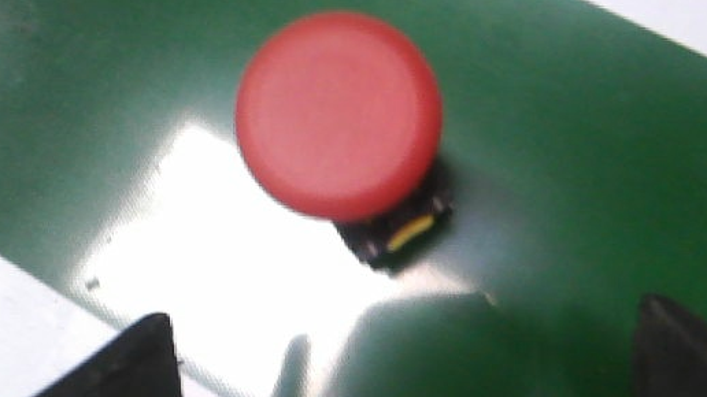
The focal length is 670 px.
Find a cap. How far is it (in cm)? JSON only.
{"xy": [339, 115], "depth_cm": 11.6}
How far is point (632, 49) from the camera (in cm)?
19.7
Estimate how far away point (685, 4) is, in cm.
27.4
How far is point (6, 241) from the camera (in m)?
0.20
